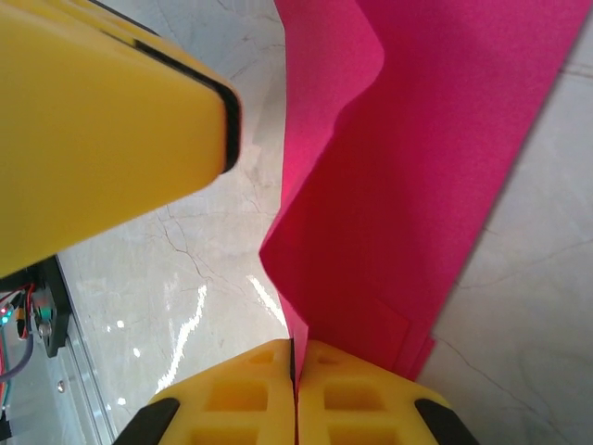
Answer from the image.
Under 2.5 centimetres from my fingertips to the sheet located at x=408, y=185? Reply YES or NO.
NO.
